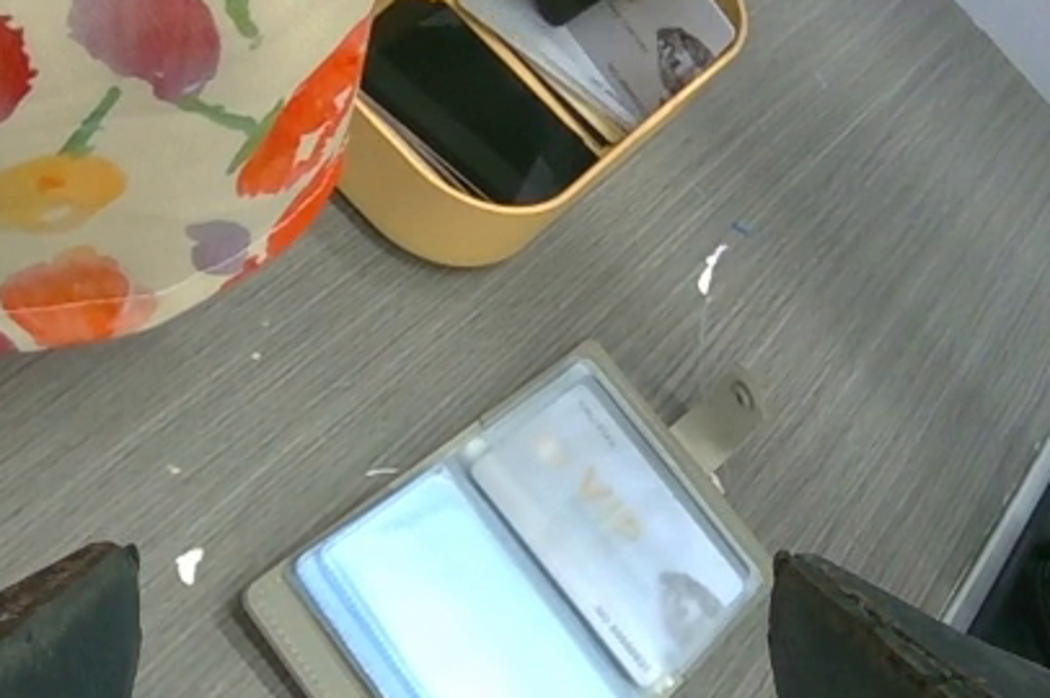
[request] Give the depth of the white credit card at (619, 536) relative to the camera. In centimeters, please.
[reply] 35.0
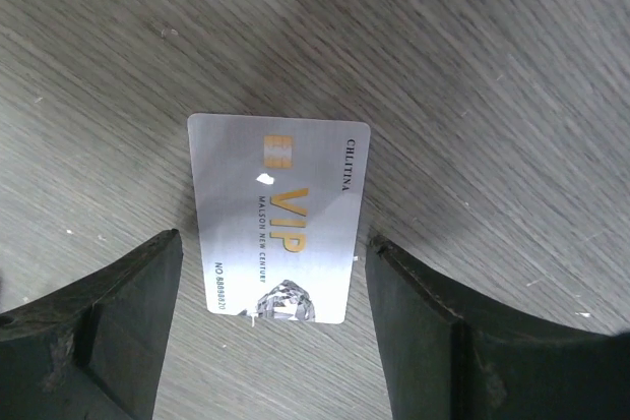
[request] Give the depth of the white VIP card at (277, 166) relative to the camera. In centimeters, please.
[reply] 13.6
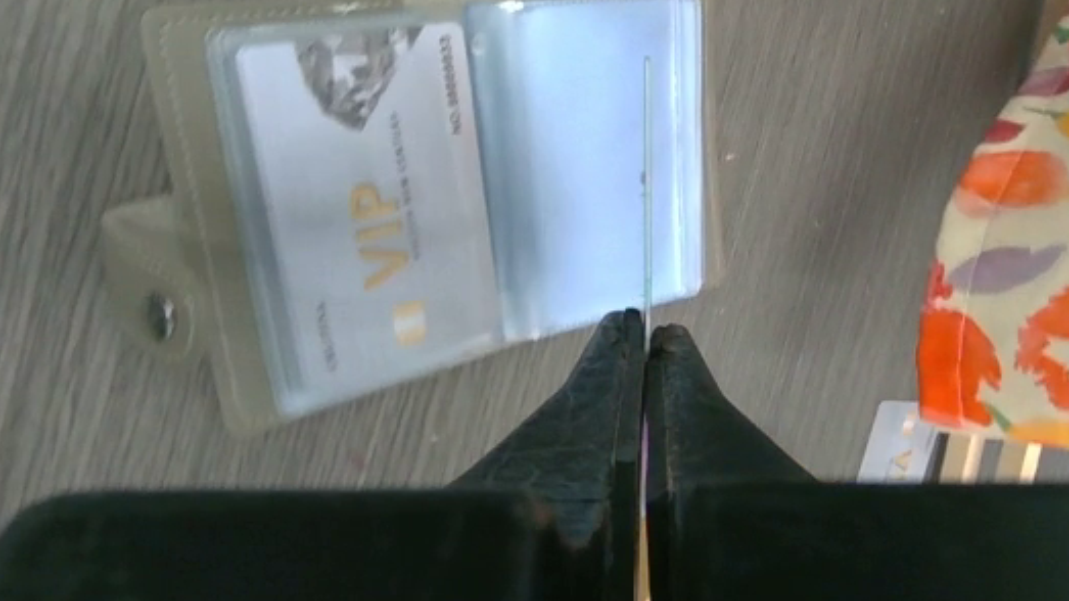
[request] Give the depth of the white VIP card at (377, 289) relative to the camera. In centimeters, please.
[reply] 22.5
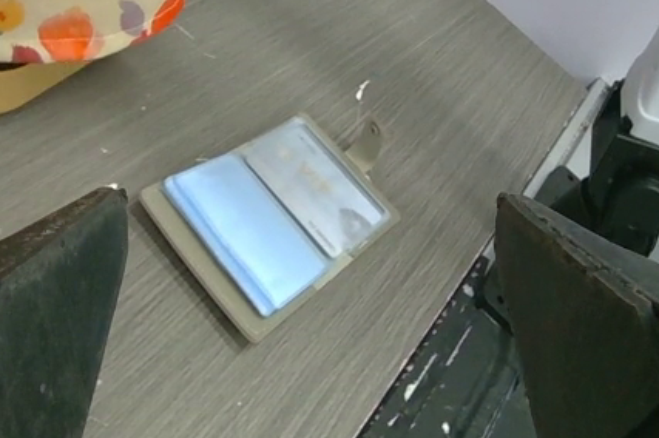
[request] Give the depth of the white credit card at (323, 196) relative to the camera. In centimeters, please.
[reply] 43.5
